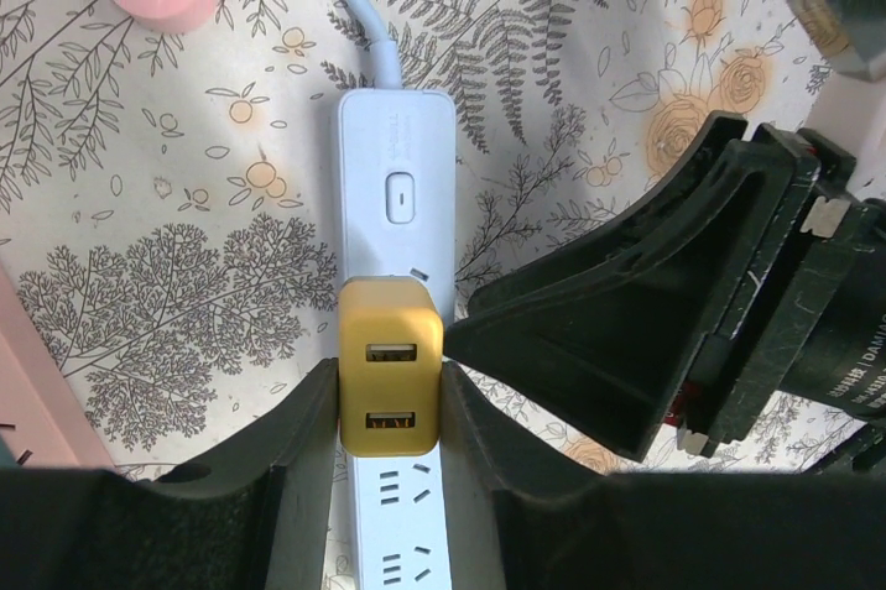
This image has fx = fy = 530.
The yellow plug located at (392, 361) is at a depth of 13 cm.
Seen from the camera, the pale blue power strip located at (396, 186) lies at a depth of 19 cm.
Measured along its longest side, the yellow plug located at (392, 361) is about 5 cm.
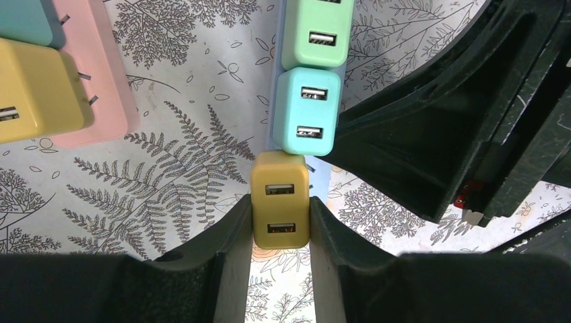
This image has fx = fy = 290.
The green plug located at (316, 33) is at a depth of 13 cm.
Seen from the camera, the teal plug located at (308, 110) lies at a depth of 13 cm.
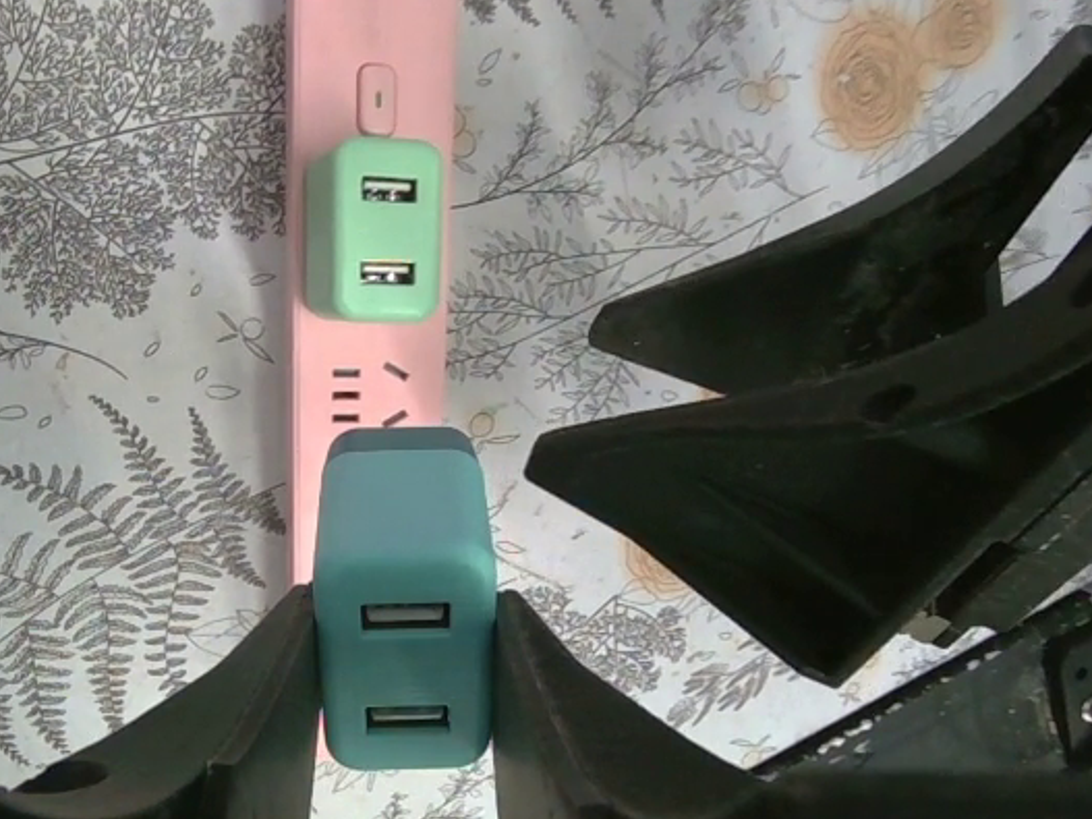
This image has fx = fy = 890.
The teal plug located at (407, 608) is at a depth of 13 cm.
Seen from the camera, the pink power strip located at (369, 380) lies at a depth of 25 cm.
